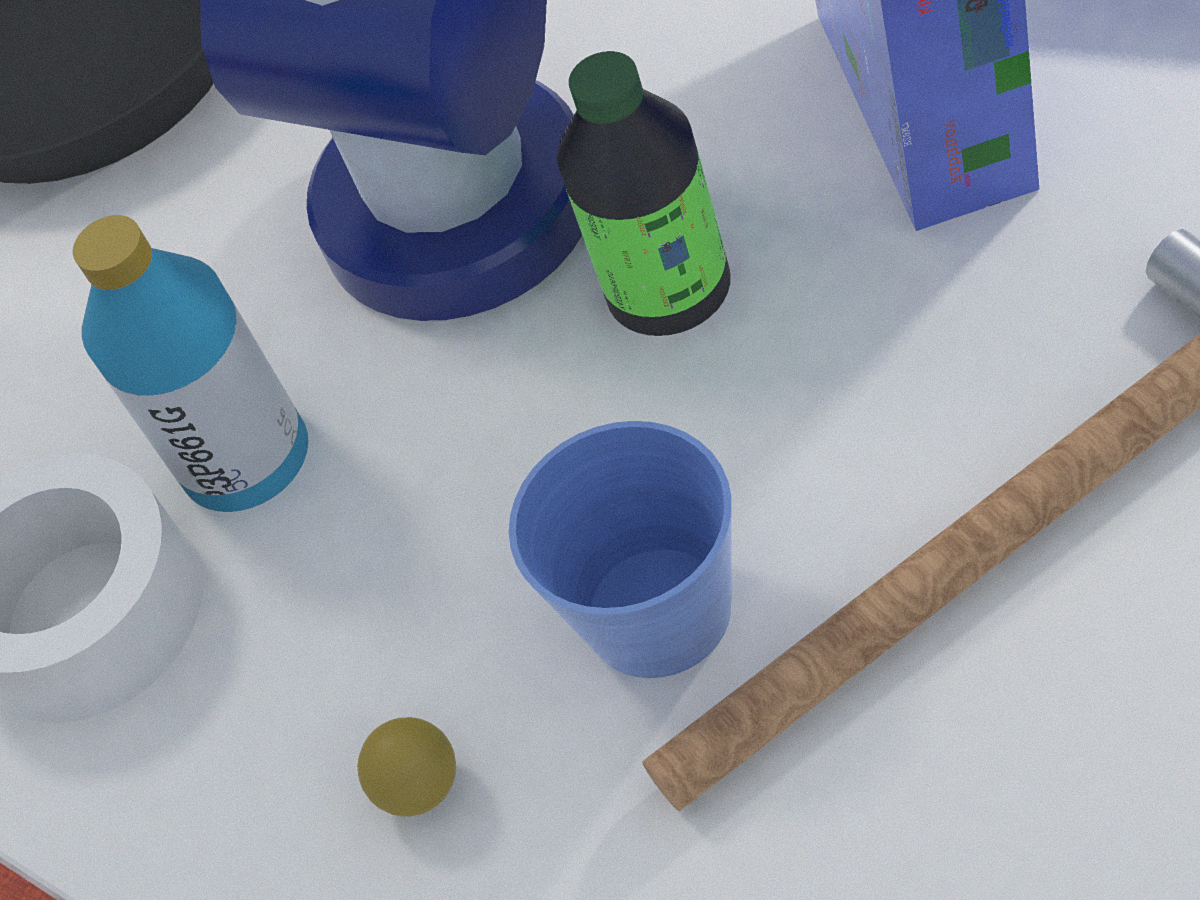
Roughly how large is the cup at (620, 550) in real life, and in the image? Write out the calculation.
Actual size ≈ 10.5 cm
Edge pixels: (620, 422), (620, 671)
Size in the image = 671 − 422 = 249 px
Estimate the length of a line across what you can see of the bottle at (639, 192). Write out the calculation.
Actual size ≈ 6.0 cm
Edge pixels: (575, 214), (703, 171)
Size in the image = √((703 − 575)² + (214 − 171)²) = 135 px
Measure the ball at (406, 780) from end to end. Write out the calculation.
Actual size ≈ 3.9 cm
Edge pixels: (406, 717), (406, 815)
Size in the image = 815 − 717 = 98 px
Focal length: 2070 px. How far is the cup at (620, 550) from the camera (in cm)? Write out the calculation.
Depth = focal length × actual size ÷ size in the image = 2070 × 10.5 ÷ 249 = 87.3 cm
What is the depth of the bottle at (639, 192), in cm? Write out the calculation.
Depth = focal length × actual size ÷ size in the image = 2070 × 6.0 ÷ 135 = 92.0 cm
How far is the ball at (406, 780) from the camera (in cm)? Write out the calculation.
Depth = focal length × actual size ÷ size in the image = 2070 × 3.9 ÷ 98 = 82.4 cm
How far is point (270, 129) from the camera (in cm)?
111.6
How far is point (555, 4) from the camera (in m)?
1.122
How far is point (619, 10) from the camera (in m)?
1.108
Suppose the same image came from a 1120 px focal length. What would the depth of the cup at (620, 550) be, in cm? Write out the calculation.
Depth = focal length × actual size ÷ size in the image = 1120 × 10.5 ÷ 249 = 47.2 cm
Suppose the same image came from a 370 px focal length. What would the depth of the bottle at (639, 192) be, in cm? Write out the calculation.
Depth = focal length × actual size ÷ size in the image = 370 × 6.0 ÷ 135 = 16.4 cm
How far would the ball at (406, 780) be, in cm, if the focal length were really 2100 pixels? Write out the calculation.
Depth = focal length × actual size ÷ size in the image = 2100 × 3.9 ÷ 98 = 83.6 cm
